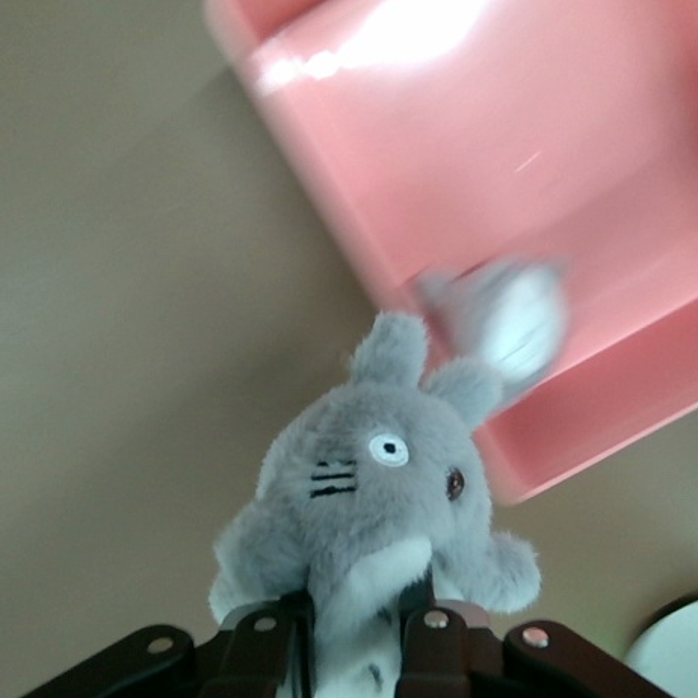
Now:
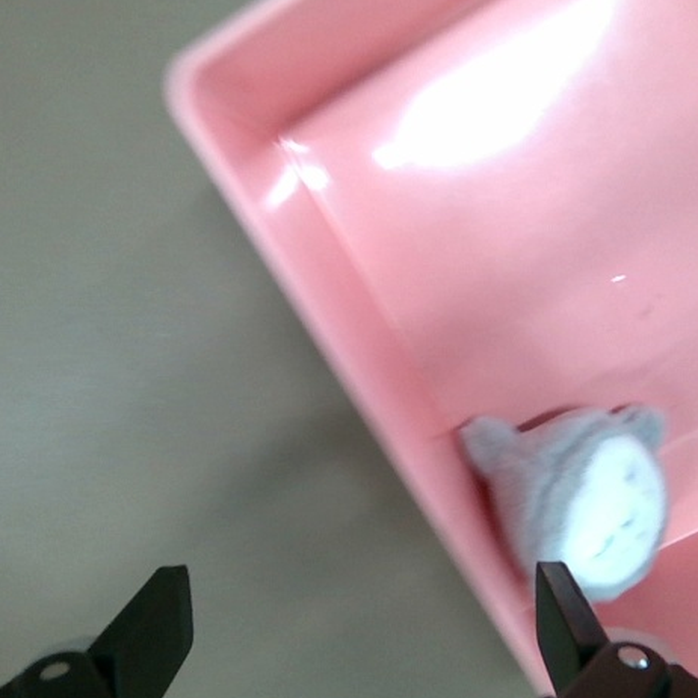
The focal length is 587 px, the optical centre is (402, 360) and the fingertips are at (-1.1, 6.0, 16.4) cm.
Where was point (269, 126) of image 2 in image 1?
[268, 24]
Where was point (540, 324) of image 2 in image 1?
[470, 196]
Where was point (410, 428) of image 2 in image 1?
[383, 271]
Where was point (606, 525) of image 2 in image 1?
[521, 329]
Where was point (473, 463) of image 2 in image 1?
[430, 297]
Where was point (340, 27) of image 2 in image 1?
out of view
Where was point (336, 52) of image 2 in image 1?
out of view
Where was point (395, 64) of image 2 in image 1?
out of view
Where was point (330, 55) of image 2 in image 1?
out of view
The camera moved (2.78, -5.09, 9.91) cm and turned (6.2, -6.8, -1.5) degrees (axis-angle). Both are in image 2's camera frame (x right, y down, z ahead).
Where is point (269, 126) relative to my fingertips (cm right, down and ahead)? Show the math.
Same point in image 1: (268, 24)
Lens distortion: small
With the camera's turn undone = (268, 24) rotated by (-6.2, 6.8, 1.5) degrees = (352, 107)
Disparity in x = 352 - 269 = 83 px
Pixels from centre = 352 - 402 = -50 px
Depth = (focal length * move right - pixels from centre * move ahead) / disparity = (587 * 2.78 - (-50) * 9.91) / 83 = (1631.86 - (-495.5)) / 83 = 2127.36 / 83 = 25.6 cm
Right of the camera = (x - centre x) * depth / focal length = (269 - 402) * 25.6 / 587 = -5.8 cm
Down from the camera = (y - centre y) * depth / focal length = (126 - 360) * 25.6 / 587 = -10.2 cm
Offset = (right, down, depth) - fingertips = (-5.8, -10.2, 25.6) - (-1.1, 6.0, 16.4) = (-4.7, -16.2, 9.2) cm
Would the fingertips close on that exact spot? no
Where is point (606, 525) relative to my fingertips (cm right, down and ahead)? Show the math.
Same point in image 1: (521, 329)
Lens distortion: small
With the camera's turn undone = (521, 329) rotated by (-6.2, 6.8, 1.5) degrees = (596, 397)
Disparity in y = 397 - 525 = -128 px
Pixels from centre = 397 - 360 = 37 px
Depth = (focal length * move down - pixels from centre * move ahead) / disparity = (587 * (-5.09) - 37 * 9.91) / (-128) = (-2987.83 - 366.67) / (-128) = -3354.5 / (-128) = 26.2 cm
Right of the camera = (x - centre x) * depth / focal length = (606 - 402) * 26.2 / 587 = 9.1 cm
Down from the camera = (y - centre y) * depth / focal length = (525 - 360) * 26.2 / 587 = 7.4 cm
Offset = (right, down, depth) - fingertips = (9.1, 7.4, 26.2) - (-1.1, 6.0, 16.4) = (10.2, 1.4, 9.8) cm
Would the fingertips close on that exact spot? no
